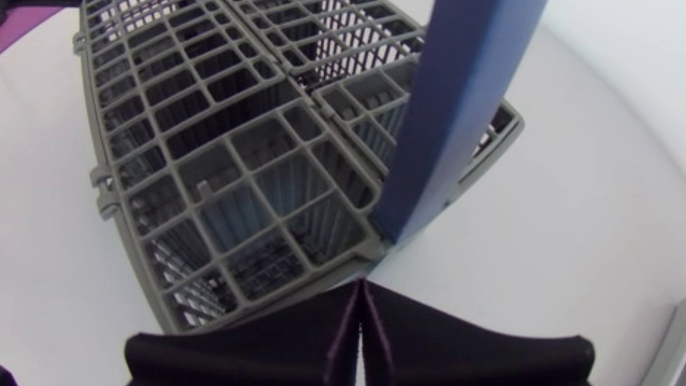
Which of the two, the spot at pixel (111, 134) or the spot at pixel (614, 36), is further from the camera?
Answer: spot at pixel (614, 36)
What's nearer the camera in this picture, the spot at pixel (273, 99) or the spot at pixel (641, 108)?
Answer: spot at pixel (273, 99)
For this photo, is the spot at pixel (414, 125) or the spot at pixel (342, 99) closer to the camera?
Answer: spot at pixel (414, 125)
What's the camera depth reading for the spot at pixel (564, 237), in cm?
Answer: 23.9
Distance, the spot at pixel (111, 134) to the spot at pixel (614, 36), in cm?
Answer: 57.6
